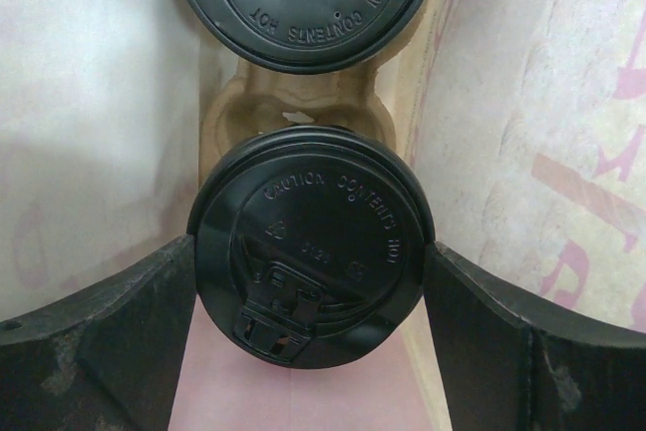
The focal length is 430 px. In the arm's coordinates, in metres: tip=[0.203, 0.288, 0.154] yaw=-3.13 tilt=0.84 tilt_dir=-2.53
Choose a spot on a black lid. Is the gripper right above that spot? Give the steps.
Black lid: pixel (304, 11)
Where the gripper would land: (310, 249)
Error right in the picture ≈ 0.008 m
Error up in the picture ≈ 0.076 m
Picture right, in the arm's axes = (cos(yaw), sin(yaw)) = (cos(-3.13), sin(-3.13)) = (-1.000, -0.012)
Picture up, in the arm's axes = (-sin(yaw), cos(yaw)) = (0.012, -1.000)
Move = error right × picture right + error up × picture up = 0.008 × (-1.000, -0.012) + 0.076 × (0.012, -1.000) = (-0.007, -0.076) m
New position = tip + move = (0.203, 0.288) + (-0.007, -0.076) = (0.196, 0.212) m
Distance to move = √((-0.007)² + (-0.076)²) = 0.076 m
Lined up (within 0.02 m)? 0.076 ≥ 0.02, so no
